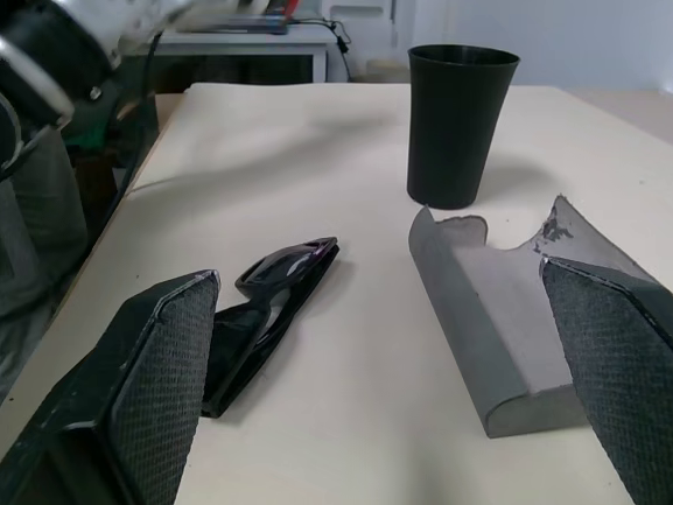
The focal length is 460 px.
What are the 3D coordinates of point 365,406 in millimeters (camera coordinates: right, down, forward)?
(14, 73, 217)

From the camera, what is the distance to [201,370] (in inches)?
3.45

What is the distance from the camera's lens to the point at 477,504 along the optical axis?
0.177 meters

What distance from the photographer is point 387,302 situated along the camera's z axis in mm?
283

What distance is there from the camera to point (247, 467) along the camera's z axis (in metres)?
0.190

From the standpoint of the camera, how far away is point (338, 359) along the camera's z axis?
243 millimetres

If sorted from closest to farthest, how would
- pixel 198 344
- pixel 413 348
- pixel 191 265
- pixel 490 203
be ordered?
pixel 198 344
pixel 413 348
pixel 191 265
pixel 490 203

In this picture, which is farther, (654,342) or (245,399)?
(245,399)

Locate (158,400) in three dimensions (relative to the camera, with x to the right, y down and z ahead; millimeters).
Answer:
(-27, 22, 68)

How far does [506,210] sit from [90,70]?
1.074ft

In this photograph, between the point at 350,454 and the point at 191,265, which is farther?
the point at 191,265

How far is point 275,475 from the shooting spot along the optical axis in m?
0.187

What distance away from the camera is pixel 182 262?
314 millimetres

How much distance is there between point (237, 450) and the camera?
0.647 ft

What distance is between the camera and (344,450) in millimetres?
197

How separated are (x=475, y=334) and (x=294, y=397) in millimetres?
94

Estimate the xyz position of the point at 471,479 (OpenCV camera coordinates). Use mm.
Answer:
(55, 93, 185)

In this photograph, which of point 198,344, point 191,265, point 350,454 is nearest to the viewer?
point 198,344

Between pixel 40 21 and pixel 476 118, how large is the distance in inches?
11.73

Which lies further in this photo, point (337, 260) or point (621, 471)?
point (337, 260)

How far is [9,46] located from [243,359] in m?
0.232

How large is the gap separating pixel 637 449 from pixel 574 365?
0.86 inches
